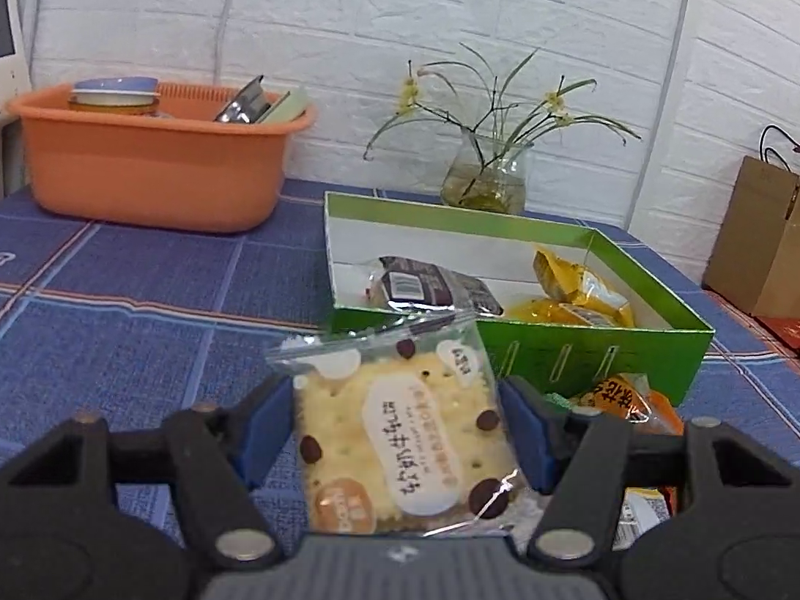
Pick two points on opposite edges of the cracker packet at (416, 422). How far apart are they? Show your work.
True span ≈ 5.4 cm
Edge pixels: (298, 452), (496, 403)
Span in the image = √((496 − 298)² + (452 − 403)²) = 204 px
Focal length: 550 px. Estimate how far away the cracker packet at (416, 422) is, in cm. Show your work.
Distance = focal length × true span / span in the image = 550 × 5.4 / 204 = 14.6 cm
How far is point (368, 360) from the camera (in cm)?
15.5
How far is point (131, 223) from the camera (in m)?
0.506
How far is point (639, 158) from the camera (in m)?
0.823
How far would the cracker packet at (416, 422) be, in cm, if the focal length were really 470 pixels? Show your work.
Distance = focal length × true span / span in the image = 470 × 5.4 / 204 = 12.4 cm
